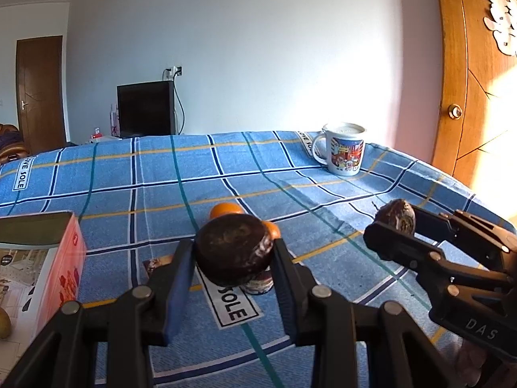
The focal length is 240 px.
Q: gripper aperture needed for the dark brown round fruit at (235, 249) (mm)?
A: My estimate is 37 mm.
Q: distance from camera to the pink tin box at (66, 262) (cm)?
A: Roughly 16.7 cm from the viewpoint.
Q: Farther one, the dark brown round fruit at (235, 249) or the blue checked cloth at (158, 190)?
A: the blue checked cloth
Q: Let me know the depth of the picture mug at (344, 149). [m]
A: Depth: 0.450 m.
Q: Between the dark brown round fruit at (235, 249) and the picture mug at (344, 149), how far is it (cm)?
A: Roughly 42.3 cm in a straight line.
